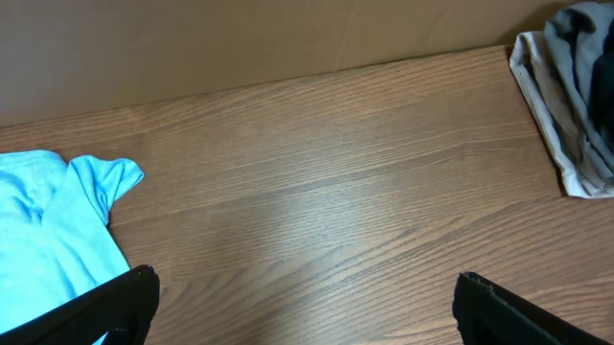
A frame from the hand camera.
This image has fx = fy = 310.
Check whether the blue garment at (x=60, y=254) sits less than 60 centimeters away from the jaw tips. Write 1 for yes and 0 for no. 1
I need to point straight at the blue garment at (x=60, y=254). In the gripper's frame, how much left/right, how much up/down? 29.1 centimeters to the left, 17.4 centimeters down
